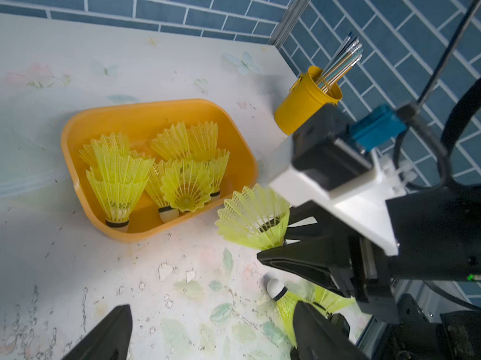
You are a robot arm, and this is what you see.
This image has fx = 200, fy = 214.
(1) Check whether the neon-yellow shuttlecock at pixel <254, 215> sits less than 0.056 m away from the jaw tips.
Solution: No.
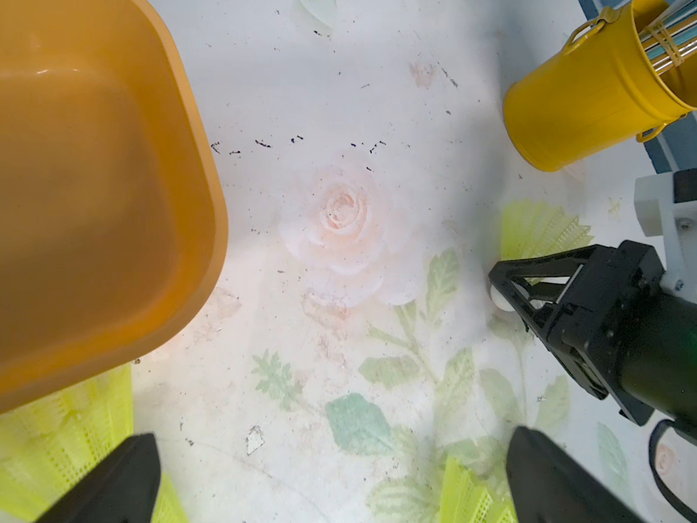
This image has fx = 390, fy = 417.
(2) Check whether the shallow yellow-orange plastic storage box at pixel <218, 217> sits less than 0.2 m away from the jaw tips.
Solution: Yes.
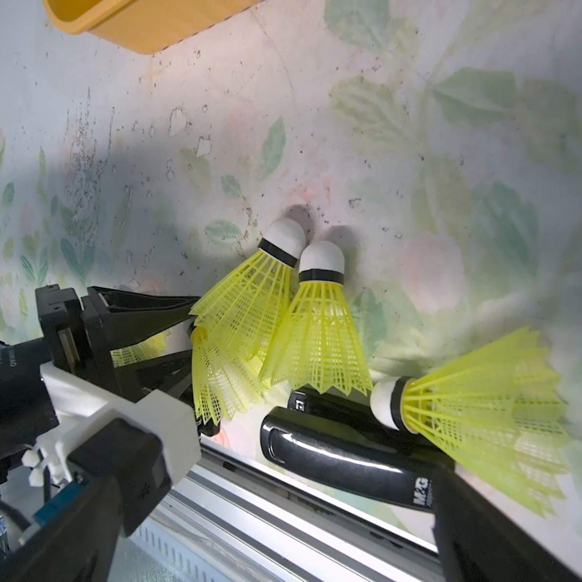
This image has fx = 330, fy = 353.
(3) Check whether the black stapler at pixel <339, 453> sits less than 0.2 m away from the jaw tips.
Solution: Yes.
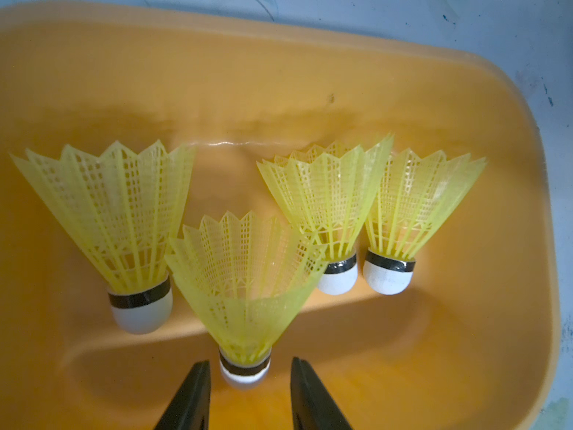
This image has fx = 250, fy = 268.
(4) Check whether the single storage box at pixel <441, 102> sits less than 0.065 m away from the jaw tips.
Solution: No.
